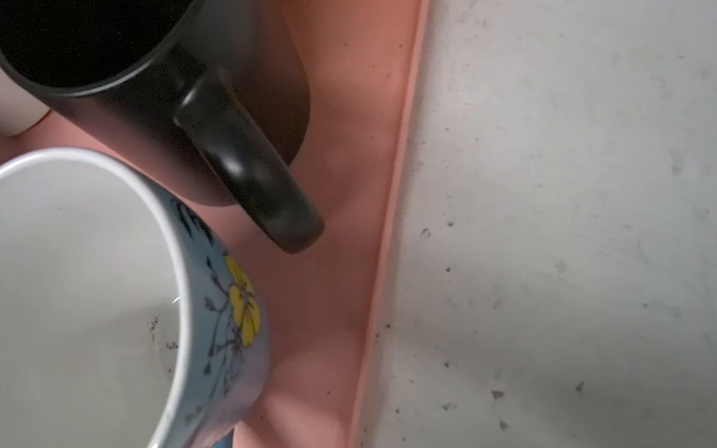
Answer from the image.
The camera sees point 549,320 at a depth of 18 cm.
Point 329,373 sits 18 cm from the camera.
The camera sees point 281,210 at a depth of 13 cm.
Measured from the camera, point 336,160 is 20 cm away.
